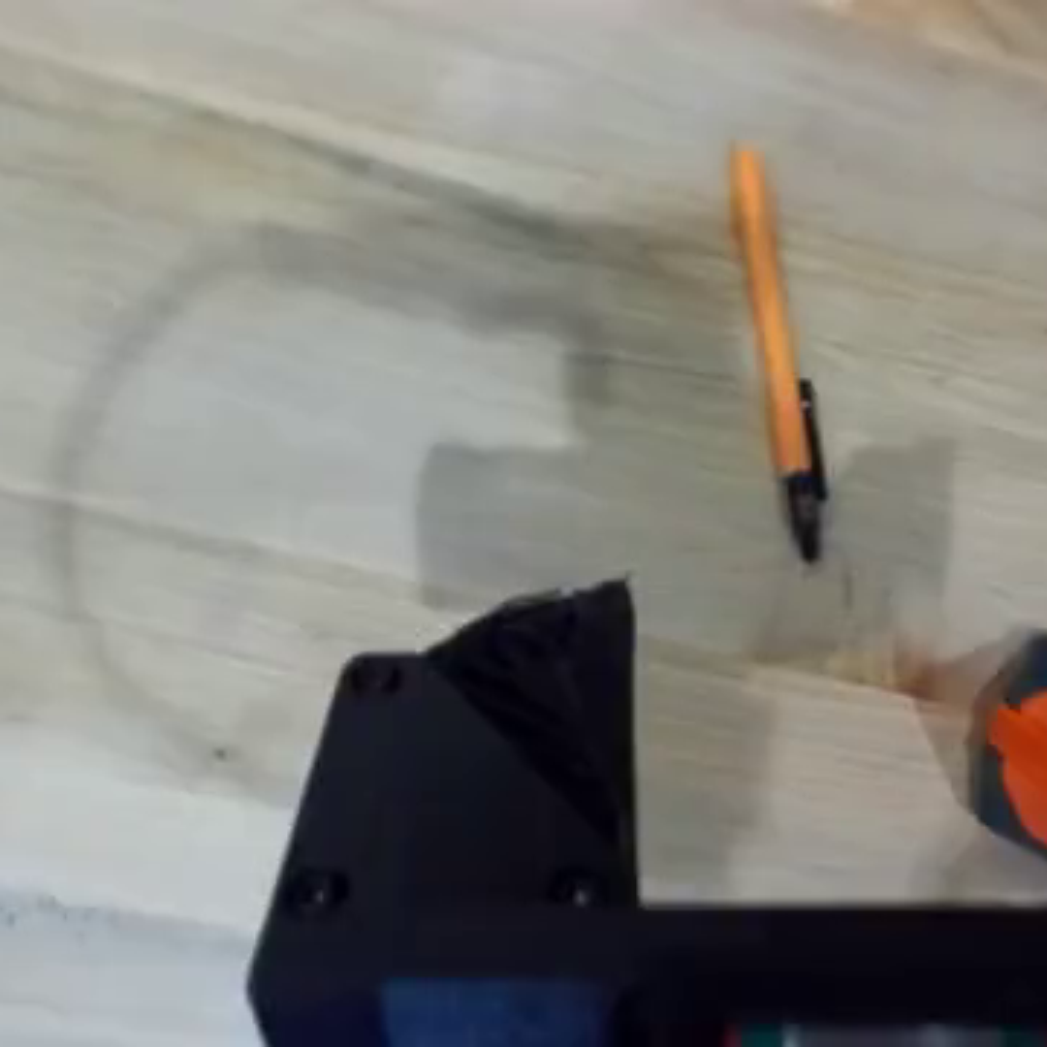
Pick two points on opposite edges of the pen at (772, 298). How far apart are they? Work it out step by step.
Actual size: about 14.5 cm
Edges: (748, 150), (815, 561)
Size in the image = sqrt((815 - 748)^2 + (561 - 150)^2) = 416 px
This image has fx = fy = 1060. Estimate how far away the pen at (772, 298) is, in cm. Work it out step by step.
Depth = focal length * actual size / size in the image = 1060 * 14.5 / 416 = 36.9 cm
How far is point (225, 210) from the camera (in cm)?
34.7
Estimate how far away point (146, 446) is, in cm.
35.3
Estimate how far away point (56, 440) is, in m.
0.349
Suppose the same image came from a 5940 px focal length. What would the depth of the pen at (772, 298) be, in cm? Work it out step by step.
Depth = focal length * actual size / size in the image = 5940 * 14.5 / 416 = 207.0 cm
